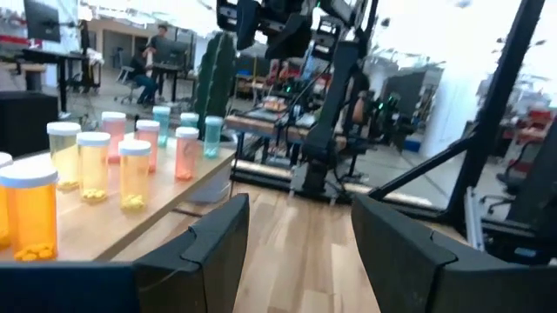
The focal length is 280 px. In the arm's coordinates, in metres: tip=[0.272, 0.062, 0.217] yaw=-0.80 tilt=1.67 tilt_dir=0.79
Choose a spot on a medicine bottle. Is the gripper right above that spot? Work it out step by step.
Medicine bottle: at (93, 142)
Going straight down, the gripper lands: below the picture
Error right in the picture: about -0.172 m
Error up in the picture: about 0.139 m
Picture right, in the arm's axes = (cos(yaw), sin(yaw)) = (cos(-0.80), sin(-0.80)) = (0.697, -0.717)
Picture up, in the arm's axes = (-sin(yaw), cos(yaw)) = (0.717, 0.697)
Move = error right * picture right + error up * picture up = -0.172 * (0.697, -0.717) + 0.139 * (0.717, 0.697) = (-0.020, 0.220) m
Target = tip + move = (0.272, 0.062) + (-0.020, 0.220) = (0.252, 0.282) m
Length of the move = sqrt((-0.020)^2 + 0.220^2) = 0.221 m
Lined up (within 0.02 m)? 0.221 >= 0.02, so no
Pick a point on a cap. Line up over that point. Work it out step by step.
Cap: at (58, 129)
Going straight down, the gripper lands: below the picture
Error right in the picture: about -0.216 m
Error up in the picture: about 0.157 m
Picture right, in the arm's axes = (cos(yaw), sin(yaw)) = (cos(-0.80), sin(-0.80)) = (0.697, -0.717)
Picture up, in the arm's axes = (-sin(yaw), cos(yaw)) = (0.717, 0.697)
Move = error right * picture right + error up * picture up = -0.216 * (0.697, -0.717) + 0.157 * (0.717, 0.697) = (-0.038, 0.264) m
Target = tip + move = (0.272, 0.062) + (-0.038, 0.264) = (0.234, 0.326) m
Length of the move = sqrt((-0.038)^2 + 0.264^2) = 0.267 m
Lined up before the move (within 0.02 m)? 0.267 >= 0.02, so no
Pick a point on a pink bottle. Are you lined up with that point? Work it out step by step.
Pink bottle: at (186, 133)
Going straight down, the gripper lands: below the picture
Error right in the picture: about -0.119 m
Error up in the picture: about 0.227 m
Picture right, in the arm's axes = (cos(yaw), sin(yaw)) = (cos(-0.80), sin(-0.80)) = (0.697, -0.717)
Picture up, in the arm's axes = (-sin(yaw), cos(yaw)) = (0.717, 0.697)
Move = error right * picture right + error up * picture up = -0.119 * (0.697, -0.717) + 0.227 * (0.717, 0.697) = (0.080, 0.244) m
Target = tip + move = (0.272, 0.062) + (0.080, 0.244) = (0.352, 0.306) m
Length of the move = sqrt(0.080^2 + 0.244^2) = 0.257 m
Lined up (within 0.02 m)? 0.257 >= 0.02, so no
